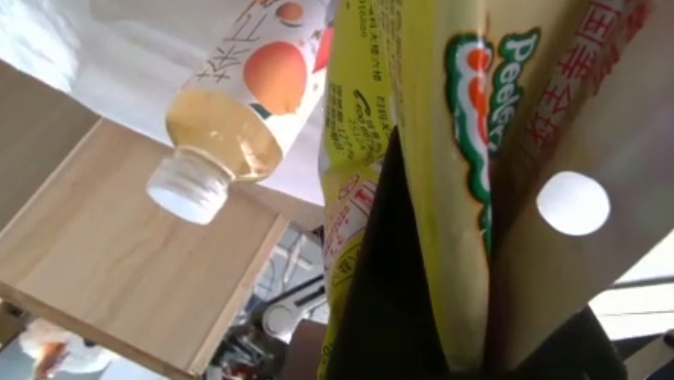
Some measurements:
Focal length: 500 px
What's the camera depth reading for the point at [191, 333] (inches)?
27.7 inches
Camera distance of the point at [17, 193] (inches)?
24.9 inches
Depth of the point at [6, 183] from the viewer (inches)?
24.8 inches
